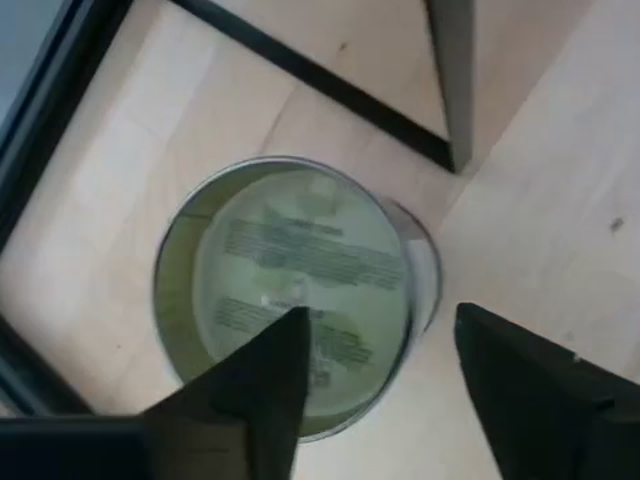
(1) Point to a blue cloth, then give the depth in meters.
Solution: This image doesn't seem to have a blue cloth in it.
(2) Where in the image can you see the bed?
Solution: I can't see the bed here.
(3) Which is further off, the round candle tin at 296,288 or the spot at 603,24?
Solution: the spot at 603,24
